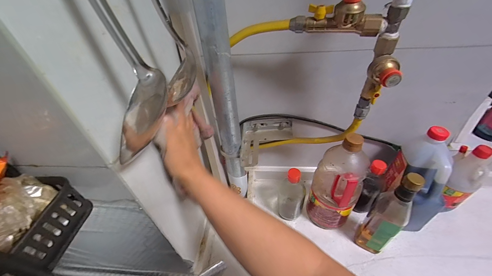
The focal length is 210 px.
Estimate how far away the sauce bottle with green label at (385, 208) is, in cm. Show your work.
Edges: (416, 173), (367, 250)
Actual span ≈ 19.7 cm
Span in the image = √((416 - 367)² + (250 - 173)²) = 91 px
Depth = focal length × actual span / span in the image = 210 × 19.7 / 91 = 45.5 cm
